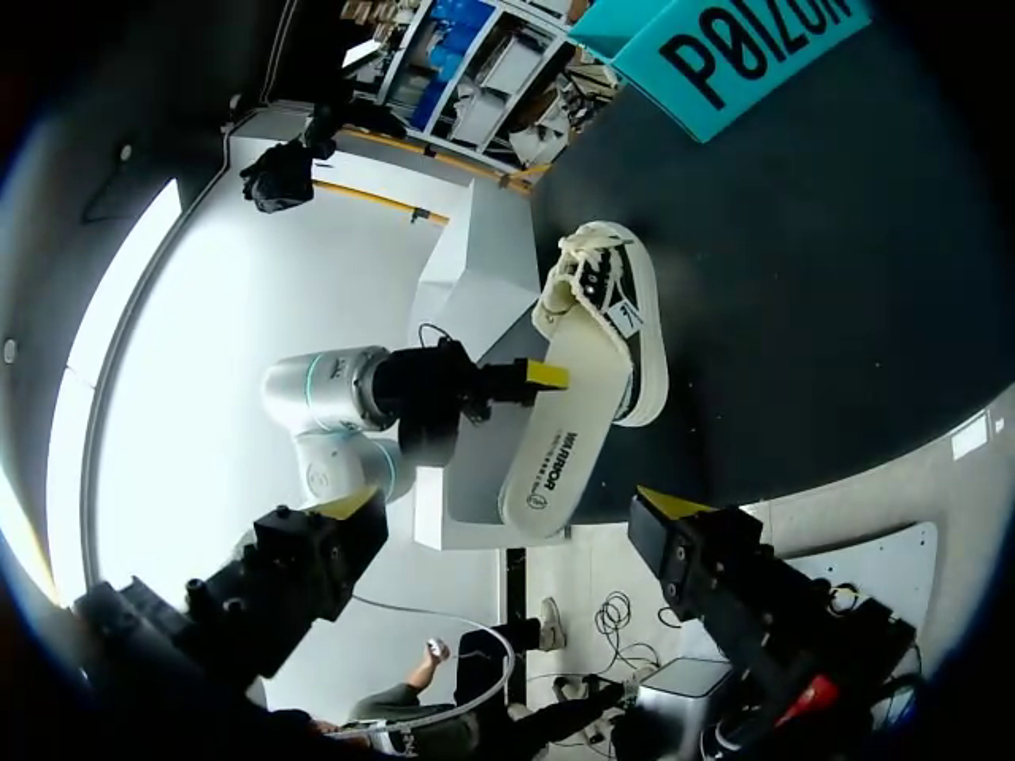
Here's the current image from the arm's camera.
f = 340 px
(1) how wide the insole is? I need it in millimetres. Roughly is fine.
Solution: About 67 mm
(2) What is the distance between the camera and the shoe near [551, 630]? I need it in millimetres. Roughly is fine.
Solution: About 1209 mm
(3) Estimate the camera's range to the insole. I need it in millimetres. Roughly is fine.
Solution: About 279 mm
